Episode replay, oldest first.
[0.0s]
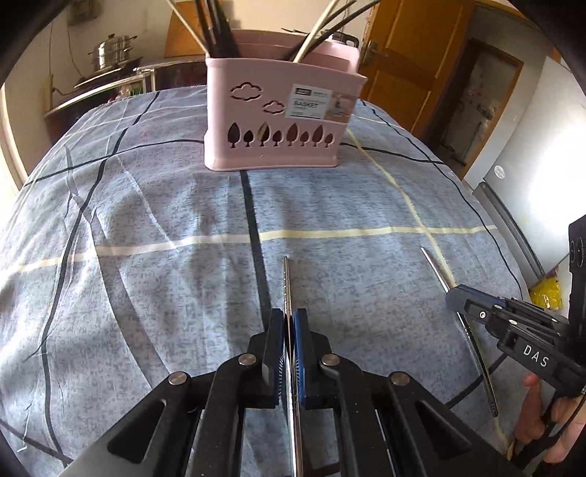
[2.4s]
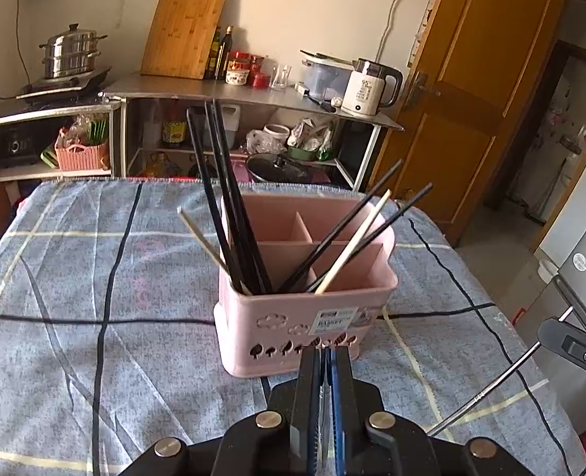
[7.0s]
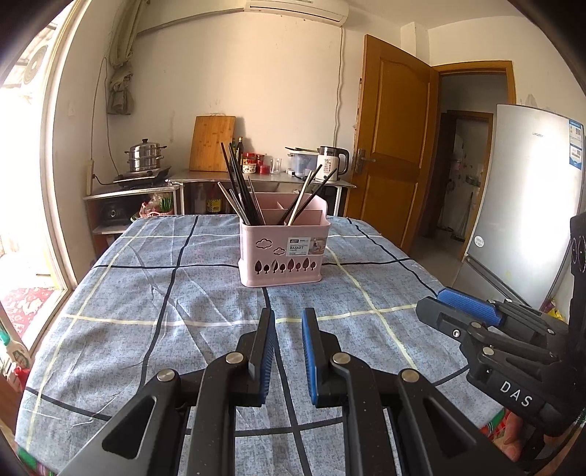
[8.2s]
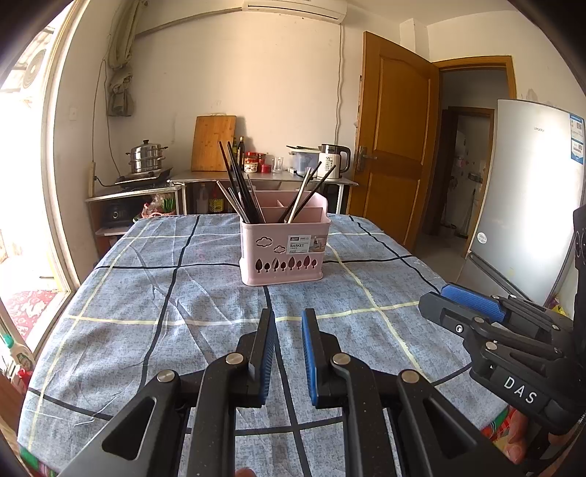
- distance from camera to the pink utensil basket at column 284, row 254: 37.1 centimetres
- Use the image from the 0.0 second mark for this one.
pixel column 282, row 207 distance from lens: 17.9 centimetres
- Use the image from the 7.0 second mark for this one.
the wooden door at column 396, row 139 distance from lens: 141.2 centimetres
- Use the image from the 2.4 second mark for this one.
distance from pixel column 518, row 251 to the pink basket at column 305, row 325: 285.6 centimetres
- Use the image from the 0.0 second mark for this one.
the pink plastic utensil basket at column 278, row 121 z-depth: 17.8 centimetres
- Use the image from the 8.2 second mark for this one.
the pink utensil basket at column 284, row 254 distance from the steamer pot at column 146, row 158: 136.9 centimetres
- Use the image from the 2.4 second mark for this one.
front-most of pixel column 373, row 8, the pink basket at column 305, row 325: The pink basket at column 305, row 325
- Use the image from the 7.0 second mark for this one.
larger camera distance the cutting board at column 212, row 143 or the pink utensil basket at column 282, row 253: The cutting board
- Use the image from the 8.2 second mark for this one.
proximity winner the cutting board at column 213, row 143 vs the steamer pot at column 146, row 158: The steamer pot
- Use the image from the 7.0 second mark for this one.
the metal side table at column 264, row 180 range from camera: 132.9 centimetres
